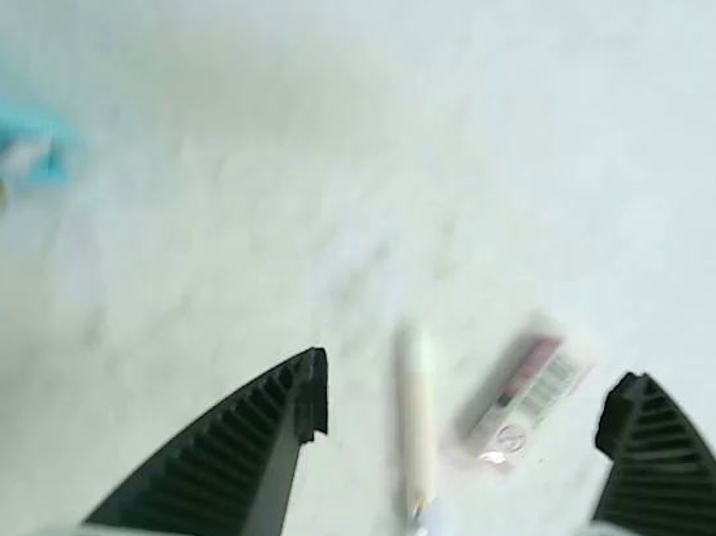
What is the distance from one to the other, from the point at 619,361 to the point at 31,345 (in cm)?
23.6

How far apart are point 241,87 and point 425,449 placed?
159 mm

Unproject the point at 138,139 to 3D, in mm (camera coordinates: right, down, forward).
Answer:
(-79, -46, 212)

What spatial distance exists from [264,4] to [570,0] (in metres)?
0.123

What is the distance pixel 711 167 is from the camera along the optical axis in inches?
10.25

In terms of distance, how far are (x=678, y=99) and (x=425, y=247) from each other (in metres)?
0.127

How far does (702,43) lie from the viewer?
0.835ft

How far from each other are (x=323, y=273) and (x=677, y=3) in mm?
186

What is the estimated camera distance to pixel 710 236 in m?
0.263

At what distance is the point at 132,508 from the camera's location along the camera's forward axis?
0.084m

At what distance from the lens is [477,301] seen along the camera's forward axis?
0.244m

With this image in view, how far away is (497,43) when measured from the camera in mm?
238

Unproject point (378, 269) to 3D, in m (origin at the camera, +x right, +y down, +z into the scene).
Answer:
(0.008, 0.001, 0.234)

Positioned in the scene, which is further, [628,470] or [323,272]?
[323,272]

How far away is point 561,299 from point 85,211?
19.1cm

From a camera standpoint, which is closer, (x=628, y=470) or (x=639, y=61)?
(x=628, y=470)

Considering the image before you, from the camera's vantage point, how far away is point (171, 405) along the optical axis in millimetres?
222

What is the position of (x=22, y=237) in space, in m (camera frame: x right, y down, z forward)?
(-0.119, -0.011, 0.208)

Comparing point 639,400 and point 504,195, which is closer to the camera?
point 639,400

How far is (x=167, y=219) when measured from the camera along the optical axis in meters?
0.217

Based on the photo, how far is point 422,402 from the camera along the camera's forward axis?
0.241 metres
